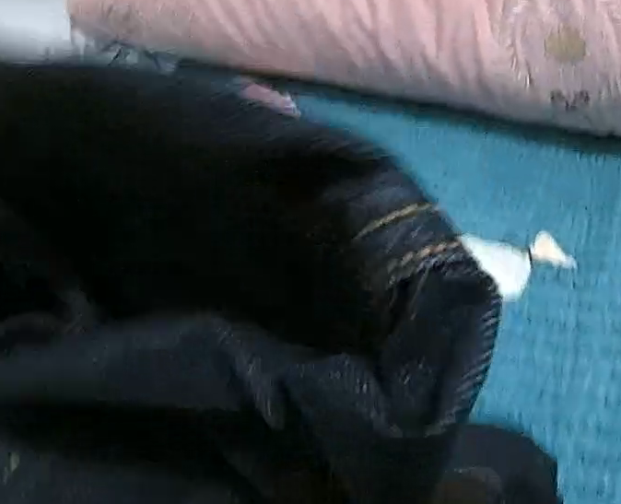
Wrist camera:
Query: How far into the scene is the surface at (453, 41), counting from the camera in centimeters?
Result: approx. 41.8 cm
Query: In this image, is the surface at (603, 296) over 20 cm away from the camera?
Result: yep
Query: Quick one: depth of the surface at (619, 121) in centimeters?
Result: approx. 38.9 cm
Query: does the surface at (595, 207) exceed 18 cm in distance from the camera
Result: yep
